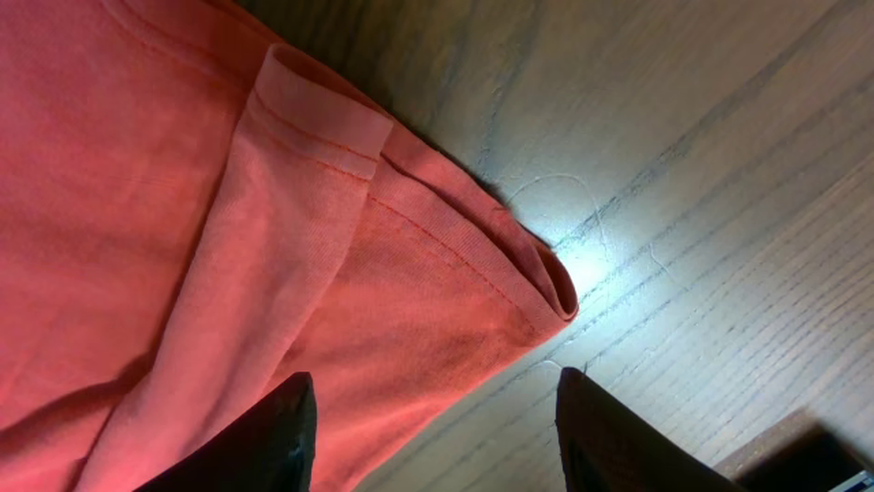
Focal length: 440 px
> gripper pushed 26 mm where it points... still short of the red cloth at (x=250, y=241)? Answer yes or no.
yes
> Robot, how far up or down in your own frame do you need to shift to line up with the red cloth, in mm?
13 mm up
> In this wrist-cam shot, is the red cloth on the left or the right side of the fingers?
left
